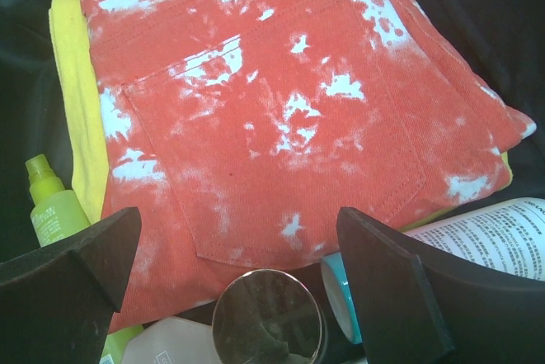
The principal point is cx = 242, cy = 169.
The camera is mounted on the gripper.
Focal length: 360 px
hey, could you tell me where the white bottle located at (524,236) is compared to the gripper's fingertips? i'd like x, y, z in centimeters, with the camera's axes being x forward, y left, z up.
(2.1, -13.8, -1.3)

